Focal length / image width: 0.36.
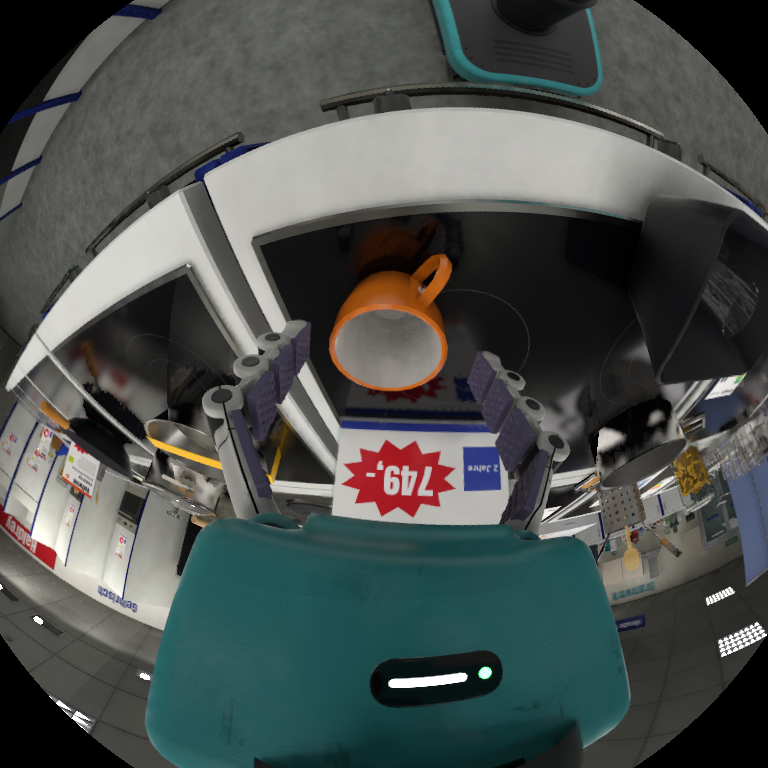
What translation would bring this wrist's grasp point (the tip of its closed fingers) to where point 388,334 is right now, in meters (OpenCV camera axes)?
(-0.002, -0.026, 0.069)

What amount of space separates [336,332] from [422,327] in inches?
3.04

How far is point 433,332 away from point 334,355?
70mm

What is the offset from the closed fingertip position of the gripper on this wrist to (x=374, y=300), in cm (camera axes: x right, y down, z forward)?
(-1.0, -3.1, -0.7)

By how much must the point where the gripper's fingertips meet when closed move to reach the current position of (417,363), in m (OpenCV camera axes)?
(0.019, -0.002, 0.046)

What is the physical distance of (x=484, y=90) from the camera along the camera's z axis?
183mm

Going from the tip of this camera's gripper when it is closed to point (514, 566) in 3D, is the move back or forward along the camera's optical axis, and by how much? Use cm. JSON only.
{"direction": "back", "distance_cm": 11.1}

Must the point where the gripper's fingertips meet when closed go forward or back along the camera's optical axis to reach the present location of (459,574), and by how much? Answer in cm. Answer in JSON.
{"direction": "back", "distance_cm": 11.3}

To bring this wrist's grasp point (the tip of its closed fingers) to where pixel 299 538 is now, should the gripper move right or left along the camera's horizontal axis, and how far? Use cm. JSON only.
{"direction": "left", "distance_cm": 1.9}

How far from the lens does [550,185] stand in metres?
0.127

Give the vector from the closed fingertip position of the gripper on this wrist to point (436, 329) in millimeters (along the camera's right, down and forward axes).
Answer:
(23, -17, -2)

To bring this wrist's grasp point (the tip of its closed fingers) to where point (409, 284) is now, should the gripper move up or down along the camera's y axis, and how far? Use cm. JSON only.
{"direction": "up", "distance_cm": 4.7}

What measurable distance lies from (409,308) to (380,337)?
0.079 m

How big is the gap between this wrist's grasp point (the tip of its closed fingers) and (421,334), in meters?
0.064

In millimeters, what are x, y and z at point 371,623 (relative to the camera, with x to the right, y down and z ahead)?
(-2, 33, 28)

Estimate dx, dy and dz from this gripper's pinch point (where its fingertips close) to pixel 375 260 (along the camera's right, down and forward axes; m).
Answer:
(-0.011, -0.075, 0.035)

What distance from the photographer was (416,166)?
0.438 ft

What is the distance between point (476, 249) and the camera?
0.170m

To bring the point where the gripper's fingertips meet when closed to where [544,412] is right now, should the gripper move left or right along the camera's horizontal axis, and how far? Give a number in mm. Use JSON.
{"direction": "right", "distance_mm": 66}

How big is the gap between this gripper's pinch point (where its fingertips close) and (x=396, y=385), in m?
0.044
